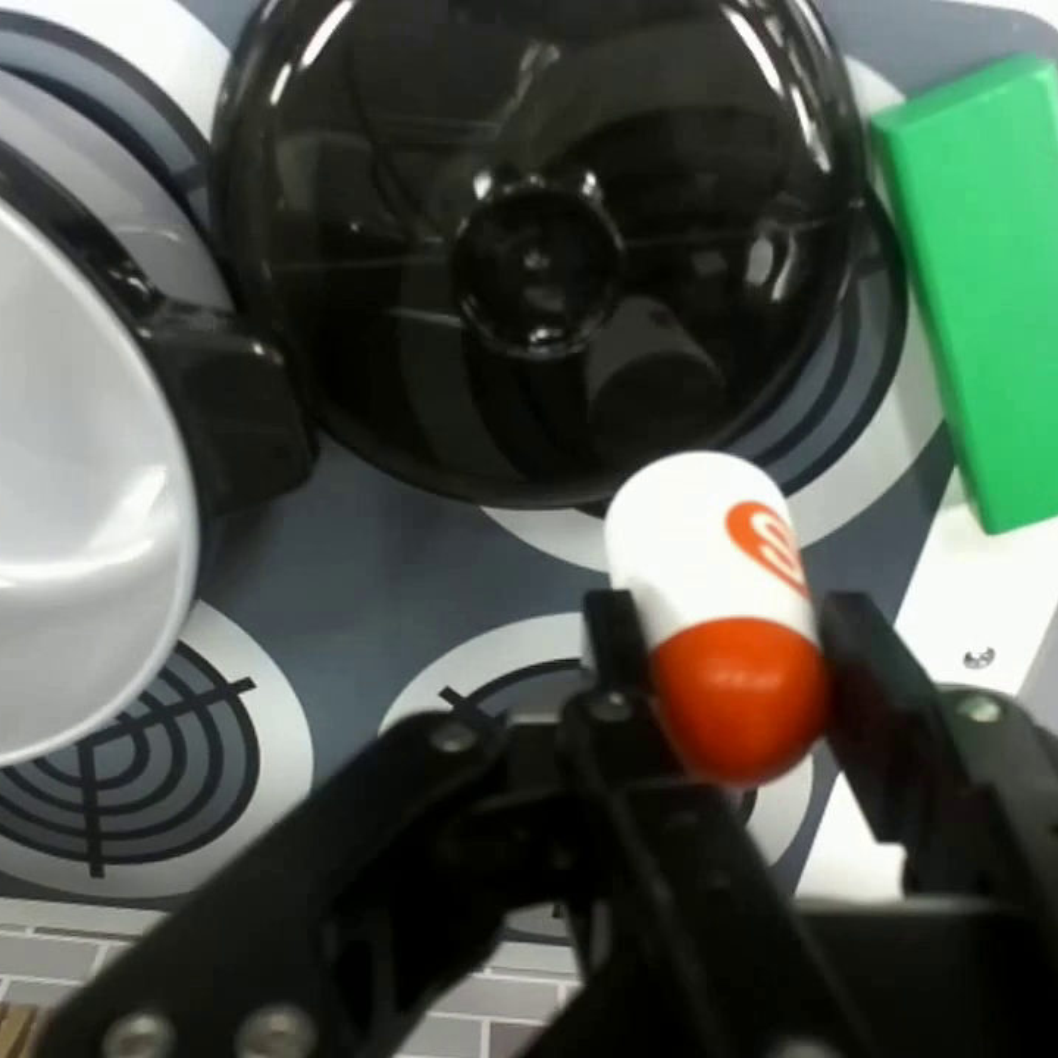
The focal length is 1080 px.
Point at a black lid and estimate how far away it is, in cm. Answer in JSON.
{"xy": [423, 162], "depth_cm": 19.4}
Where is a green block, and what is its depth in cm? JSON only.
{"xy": [1007, 307], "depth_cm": 20.3}
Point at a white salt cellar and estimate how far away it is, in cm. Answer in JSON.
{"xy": [700, 531], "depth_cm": 17.6}
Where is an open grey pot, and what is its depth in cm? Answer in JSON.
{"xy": [44, 632], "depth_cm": 23.5}
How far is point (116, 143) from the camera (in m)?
0.20
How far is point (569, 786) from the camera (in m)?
0.12
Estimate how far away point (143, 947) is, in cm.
8.9
